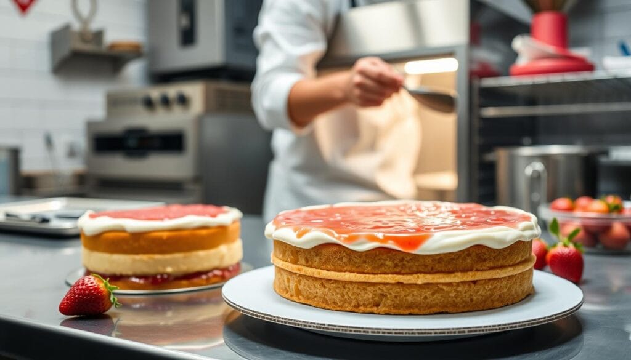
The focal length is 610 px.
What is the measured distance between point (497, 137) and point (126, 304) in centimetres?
175

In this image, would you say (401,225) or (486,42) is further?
(486,42)

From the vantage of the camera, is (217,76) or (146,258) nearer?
(146,258)

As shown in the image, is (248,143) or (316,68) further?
(248,143)

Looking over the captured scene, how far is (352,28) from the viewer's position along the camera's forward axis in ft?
7.22

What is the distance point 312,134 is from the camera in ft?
6.56

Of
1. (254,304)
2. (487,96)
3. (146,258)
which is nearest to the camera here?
(254,304)

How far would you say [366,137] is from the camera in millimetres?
2037

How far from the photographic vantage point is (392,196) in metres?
1.99

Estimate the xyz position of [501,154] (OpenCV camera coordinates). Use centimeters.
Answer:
(56, -8, 183)

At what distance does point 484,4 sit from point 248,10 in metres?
1.26

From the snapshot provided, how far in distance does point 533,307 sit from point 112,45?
2718mm

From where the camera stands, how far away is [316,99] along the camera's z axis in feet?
5.50

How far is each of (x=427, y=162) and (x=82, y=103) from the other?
184cm

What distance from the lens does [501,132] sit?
226cm

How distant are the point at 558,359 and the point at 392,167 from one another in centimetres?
153

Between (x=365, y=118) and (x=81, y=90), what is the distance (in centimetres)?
169

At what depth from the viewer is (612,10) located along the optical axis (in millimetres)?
2242

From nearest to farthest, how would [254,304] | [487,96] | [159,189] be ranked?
[254,304] < [487,96] < [159,189]

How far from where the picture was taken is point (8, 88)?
2.76m

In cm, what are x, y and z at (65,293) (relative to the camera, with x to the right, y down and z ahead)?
(-34, 15, 82)

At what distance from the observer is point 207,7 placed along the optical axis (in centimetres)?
282

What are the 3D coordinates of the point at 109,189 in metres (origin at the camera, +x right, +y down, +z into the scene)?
(-1.00, 0.04, 2.98)
